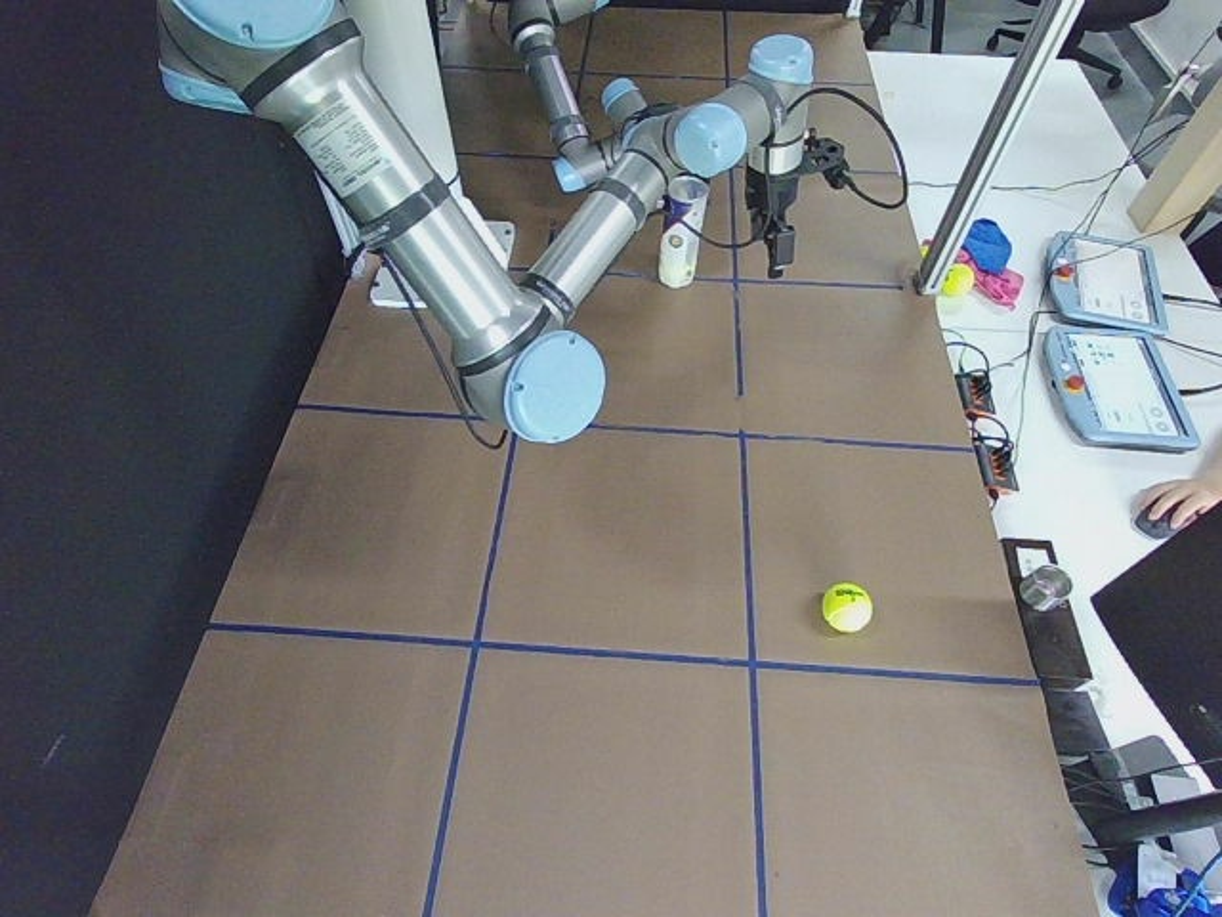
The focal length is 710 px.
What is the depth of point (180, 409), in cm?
106.6
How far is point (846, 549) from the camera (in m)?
1.11
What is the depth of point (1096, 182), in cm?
182.8
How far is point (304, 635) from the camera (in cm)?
103.0
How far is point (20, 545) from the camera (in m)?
0.79
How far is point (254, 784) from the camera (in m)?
0.92
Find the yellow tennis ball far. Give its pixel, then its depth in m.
(846, 606), 0.996 m
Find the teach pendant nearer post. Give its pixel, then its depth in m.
(1116, 285), 1.850 m
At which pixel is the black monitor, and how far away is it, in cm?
(1169, 612), 87.8 cm
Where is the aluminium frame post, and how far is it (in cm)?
(1041, 42), 103.0 cm
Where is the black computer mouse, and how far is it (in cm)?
(1138, 516), 125.0 cm
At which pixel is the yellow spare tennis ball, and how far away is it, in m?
(957, 279), 1.548 m
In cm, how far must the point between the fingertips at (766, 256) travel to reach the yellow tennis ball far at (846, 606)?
54.2
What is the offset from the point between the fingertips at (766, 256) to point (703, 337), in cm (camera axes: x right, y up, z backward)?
-6.3, -8.4, -26.6
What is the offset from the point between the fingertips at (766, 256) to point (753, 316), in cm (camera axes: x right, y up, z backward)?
3.9, -3.8, -29.4
